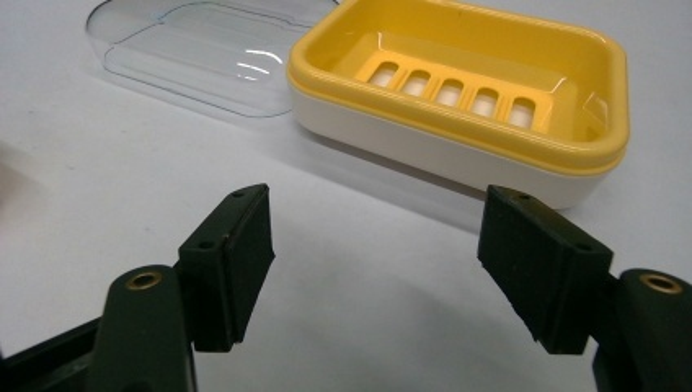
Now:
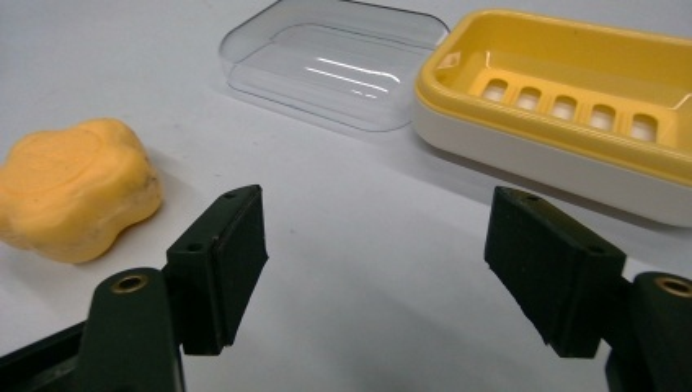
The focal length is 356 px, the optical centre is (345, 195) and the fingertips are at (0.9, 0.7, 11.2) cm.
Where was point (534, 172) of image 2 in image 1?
[416, 159]
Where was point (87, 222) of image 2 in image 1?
out of view
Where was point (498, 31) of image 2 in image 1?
[387, 11]
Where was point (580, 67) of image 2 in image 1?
[466, 50]
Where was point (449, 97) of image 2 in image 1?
[331, 81]
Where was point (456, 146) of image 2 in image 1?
[338, 133]
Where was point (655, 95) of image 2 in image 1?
[534, 79]
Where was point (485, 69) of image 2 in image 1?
[377, 51]
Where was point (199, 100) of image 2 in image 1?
[65, 83]
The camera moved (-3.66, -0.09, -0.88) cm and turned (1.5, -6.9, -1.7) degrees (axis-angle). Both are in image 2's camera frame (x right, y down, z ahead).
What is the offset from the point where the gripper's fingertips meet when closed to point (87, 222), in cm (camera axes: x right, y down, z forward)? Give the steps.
Match in image 1: out of view, so can't triangulate
Estimated depth ~ 13.2 cm
Right of the camera = (x - centre x) * depth / focal length = (87 - 345) * 13.2 / 356 = -9.6 cm
Down from the camera = (y - centre y) * depth / focal length = (222 - 195) * 13.2 / 356 = 1.0 cm
Offset = (right, down, depth) - fingertips = (-9.6, 1.0, 13.2) - (0.9, 0.7, 11.2) = (-10.5, 0.3, 2.0) cm
Between the fingers? no
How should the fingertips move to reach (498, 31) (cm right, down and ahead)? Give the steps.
Match in image 1: (387, 11)
Lens distortion: small
With the camera's turn undone = (387, 11) rotated by (-1.5, 6.9, 1.7) degrees = (436, 21)
Disparity in x = 436 - 498 = -62 px
Pixels from centre = 436 - 345 = 91 px
Depth = (focal length * move right - pixels from centre * move ahead) / disparity = (356 * (-3.66) - 91 * (-0.88)) / (-62) = (-1302.96 - (-80.08)) / (-62) = -1222.88 / (-62) = 19.7 cm
Right of the camera = (x - centre x) * depth / focal length = (498 - 345) * 19.7 / 356 = 8.5 cm
Down from the camera = (y - centre y) * depth / focal length = (31 - 195) * 19.7 / 356 = -9.1 cm
Offset = (right, down, depth) - fingertips = (8.5, -9.1, 19.7) - (0.9, 0.7, 11.2) = (7.6, -9.8, 8.5) cm
Between the fingers? no
